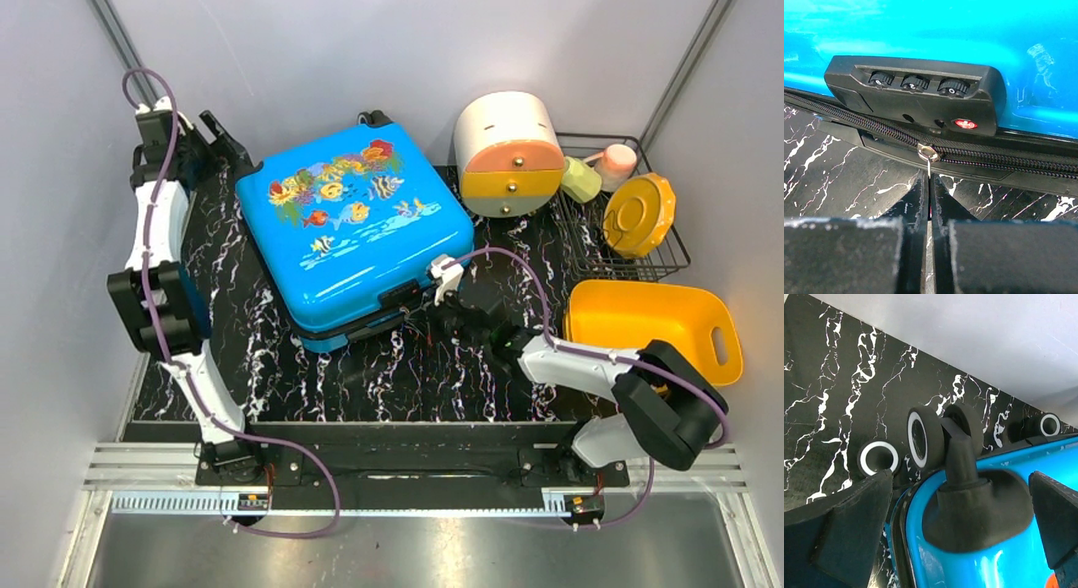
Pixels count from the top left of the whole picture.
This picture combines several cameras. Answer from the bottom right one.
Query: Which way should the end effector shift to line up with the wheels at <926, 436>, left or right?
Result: Left, that's it.
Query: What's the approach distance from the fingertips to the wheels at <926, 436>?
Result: 3.6 centimetres or so.
